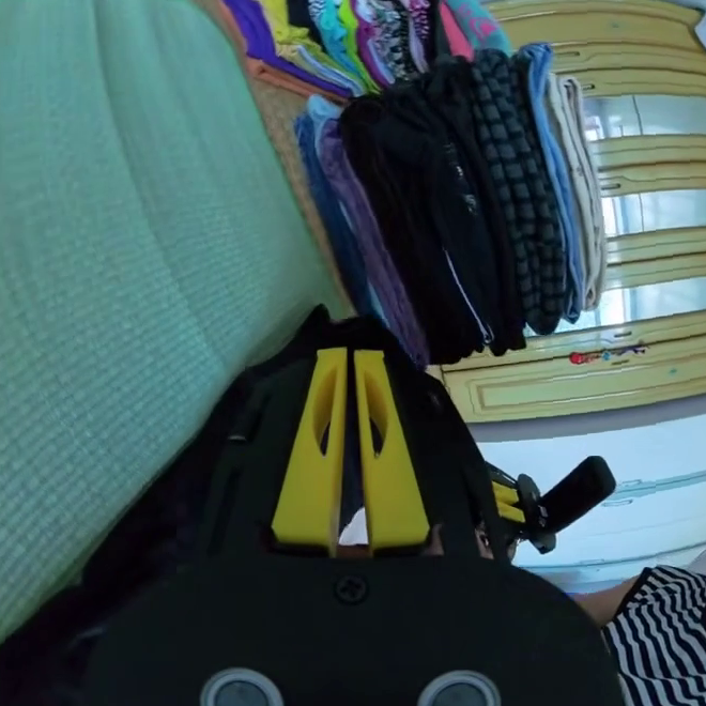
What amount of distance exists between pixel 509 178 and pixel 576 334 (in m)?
1.583

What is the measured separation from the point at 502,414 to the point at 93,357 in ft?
7.570

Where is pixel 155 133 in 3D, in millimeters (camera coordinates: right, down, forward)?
(-253, -286, 277)

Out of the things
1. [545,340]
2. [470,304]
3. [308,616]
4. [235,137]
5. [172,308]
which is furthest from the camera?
[545,340]

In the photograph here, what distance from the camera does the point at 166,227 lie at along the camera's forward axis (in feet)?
0.985

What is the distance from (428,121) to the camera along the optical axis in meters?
0.412

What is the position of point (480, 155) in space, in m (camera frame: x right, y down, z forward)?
(0.216, -0.335, 0.422)

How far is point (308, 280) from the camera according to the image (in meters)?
0.532

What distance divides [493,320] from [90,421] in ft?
2.184

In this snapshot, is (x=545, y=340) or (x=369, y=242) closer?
(x=369, y=242)

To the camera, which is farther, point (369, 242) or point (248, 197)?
point (369, 242)

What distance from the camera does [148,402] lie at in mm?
267

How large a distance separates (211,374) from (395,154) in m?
0.462

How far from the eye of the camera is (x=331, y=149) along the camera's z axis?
478 millimetres

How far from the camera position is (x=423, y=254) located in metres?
0.551

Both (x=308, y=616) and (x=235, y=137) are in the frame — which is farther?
(x=235, y=137)

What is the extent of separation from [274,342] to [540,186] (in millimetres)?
513

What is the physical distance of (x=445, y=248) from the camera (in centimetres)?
53.2

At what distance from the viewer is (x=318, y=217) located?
0.579m

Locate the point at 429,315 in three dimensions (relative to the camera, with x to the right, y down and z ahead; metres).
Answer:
(0.163, -0.082, 0.629)

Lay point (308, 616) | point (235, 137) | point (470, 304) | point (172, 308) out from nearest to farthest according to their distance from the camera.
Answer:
point (308, 616) → point (172, 308) → point (235, 137) → point (470, 304)

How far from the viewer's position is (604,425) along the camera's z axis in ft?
5.383

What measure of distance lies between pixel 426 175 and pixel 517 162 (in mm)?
162
